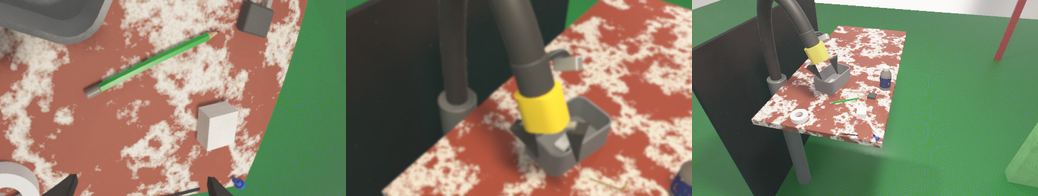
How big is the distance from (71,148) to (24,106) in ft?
0.218

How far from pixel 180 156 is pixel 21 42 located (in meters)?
0.222

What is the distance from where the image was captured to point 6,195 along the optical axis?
253mm

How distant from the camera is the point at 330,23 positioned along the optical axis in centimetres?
159.6

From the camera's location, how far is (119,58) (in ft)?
0.804

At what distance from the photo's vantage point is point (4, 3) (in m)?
0.177

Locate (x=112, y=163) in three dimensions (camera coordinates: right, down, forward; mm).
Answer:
(-67, 72, 294)

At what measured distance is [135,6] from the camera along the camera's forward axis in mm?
230

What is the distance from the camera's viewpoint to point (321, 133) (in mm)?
2145

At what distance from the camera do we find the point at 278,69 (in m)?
0.338

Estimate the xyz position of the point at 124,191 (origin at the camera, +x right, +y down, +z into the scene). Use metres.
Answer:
(-0.059, 0.114, 0.321)

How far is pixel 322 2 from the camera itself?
148.9 centimetres

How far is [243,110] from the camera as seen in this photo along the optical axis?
343mm

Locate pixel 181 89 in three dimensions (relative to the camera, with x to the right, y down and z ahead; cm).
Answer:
(0.9, -0.9, 28.9)
